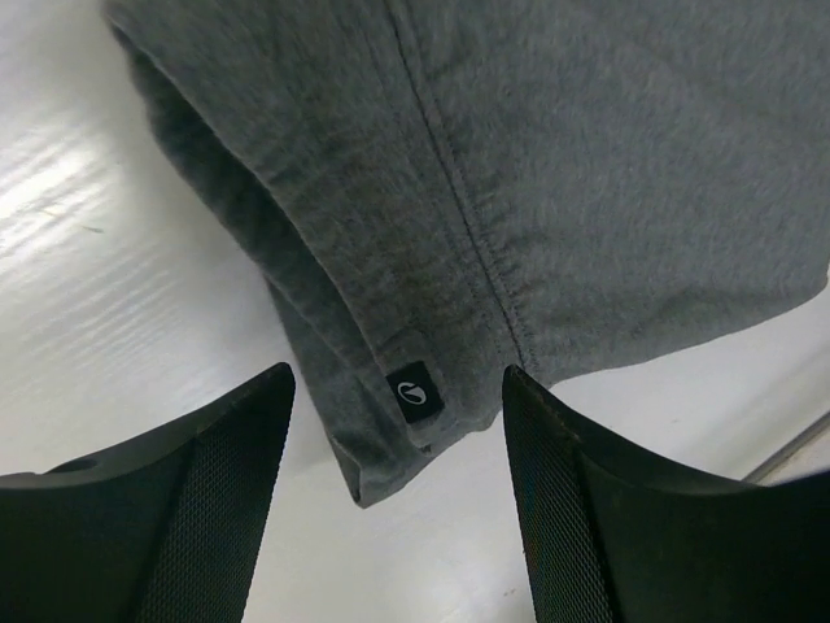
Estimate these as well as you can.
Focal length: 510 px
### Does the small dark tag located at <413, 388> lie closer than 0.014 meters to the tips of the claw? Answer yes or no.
no

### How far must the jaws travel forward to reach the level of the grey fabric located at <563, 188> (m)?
0.066 meters along the approach axis.

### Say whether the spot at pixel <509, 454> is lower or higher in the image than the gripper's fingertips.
In the image, the spot at pixel <509, 454> appears lower than the gripper's fingertips.

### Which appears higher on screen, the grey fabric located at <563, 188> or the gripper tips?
In the picture, the grey fabric located at <563, 188> appears higher than the gripper tips.

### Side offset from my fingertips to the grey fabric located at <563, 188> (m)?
Probably 0.057 meters to the right.

